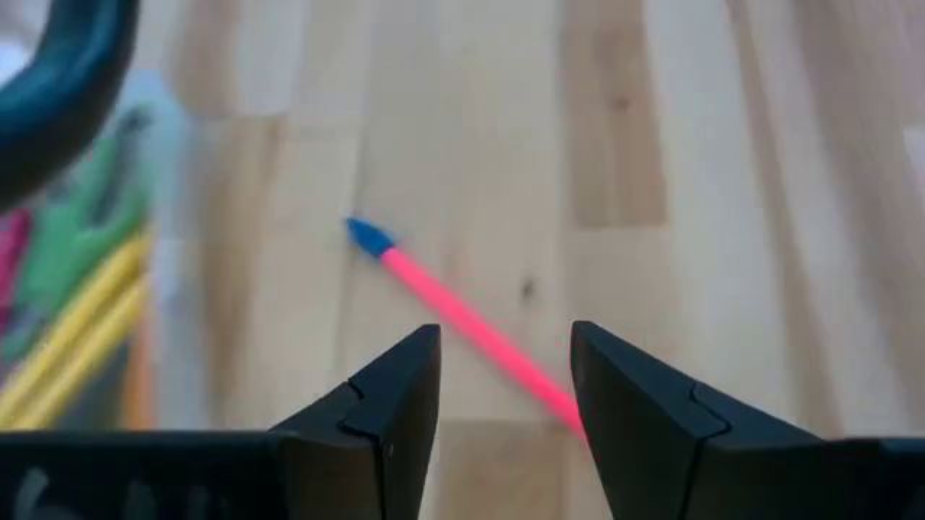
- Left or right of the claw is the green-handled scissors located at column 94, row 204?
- Left.
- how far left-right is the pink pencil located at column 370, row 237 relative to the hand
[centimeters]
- Left: 4.9 cm.
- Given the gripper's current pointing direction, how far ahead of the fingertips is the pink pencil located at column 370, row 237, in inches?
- 3.5 in.
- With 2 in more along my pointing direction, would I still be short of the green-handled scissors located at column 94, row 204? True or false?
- True.
